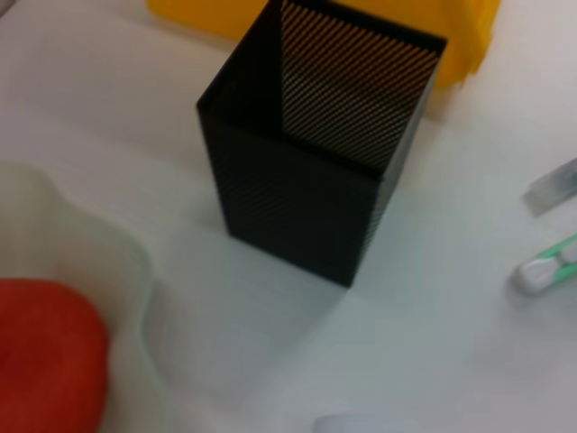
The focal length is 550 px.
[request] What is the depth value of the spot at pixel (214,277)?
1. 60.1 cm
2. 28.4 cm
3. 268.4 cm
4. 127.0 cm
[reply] 2
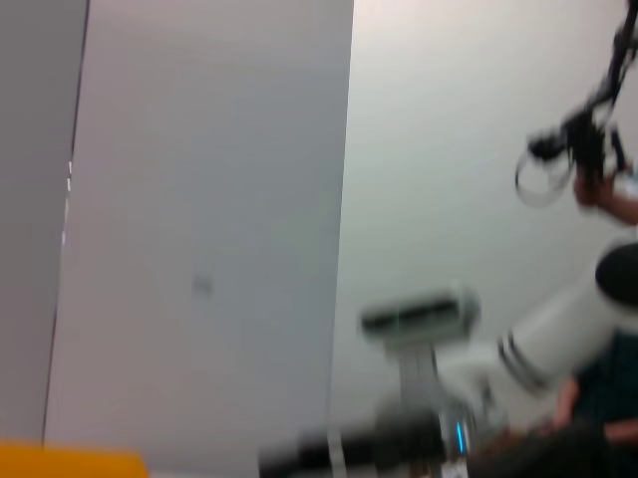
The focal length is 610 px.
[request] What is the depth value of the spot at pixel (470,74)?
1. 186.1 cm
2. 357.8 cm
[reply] 1
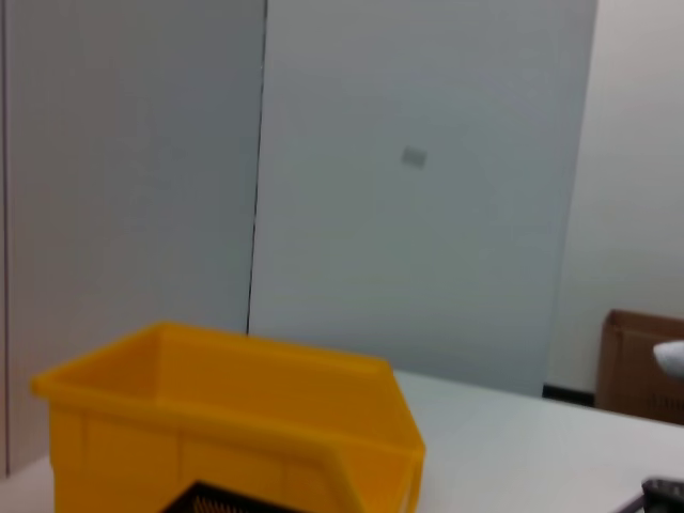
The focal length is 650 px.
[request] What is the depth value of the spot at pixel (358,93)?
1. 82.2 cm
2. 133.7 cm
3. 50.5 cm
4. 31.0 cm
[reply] 1
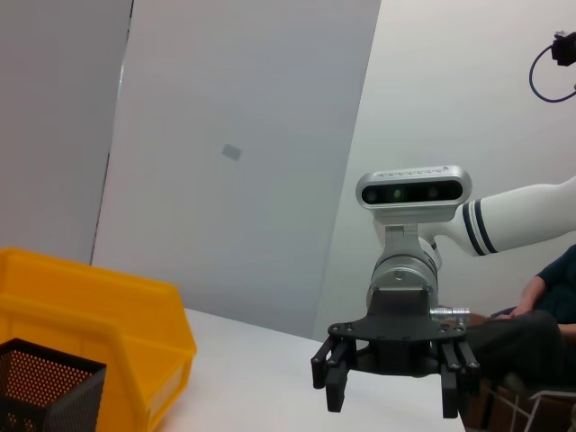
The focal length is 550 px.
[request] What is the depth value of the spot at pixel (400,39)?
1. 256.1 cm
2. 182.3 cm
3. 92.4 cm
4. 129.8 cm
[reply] 2
